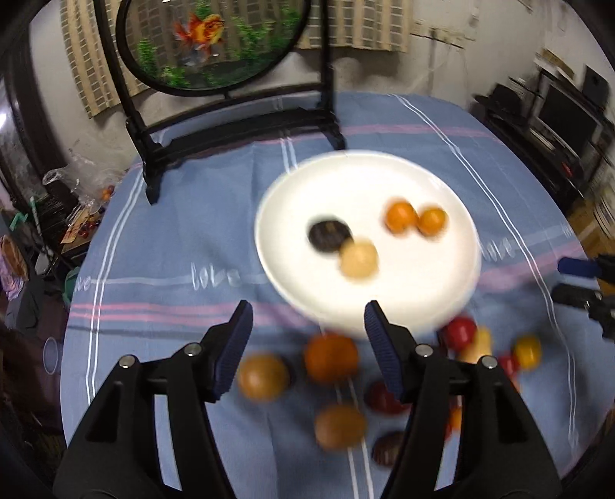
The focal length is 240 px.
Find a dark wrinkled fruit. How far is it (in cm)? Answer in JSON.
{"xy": [327, 236], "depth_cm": 24.1}
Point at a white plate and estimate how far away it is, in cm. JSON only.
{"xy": [423, 281], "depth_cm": 22.8}
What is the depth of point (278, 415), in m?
0.166
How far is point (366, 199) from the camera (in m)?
0.298
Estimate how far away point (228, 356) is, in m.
0.078
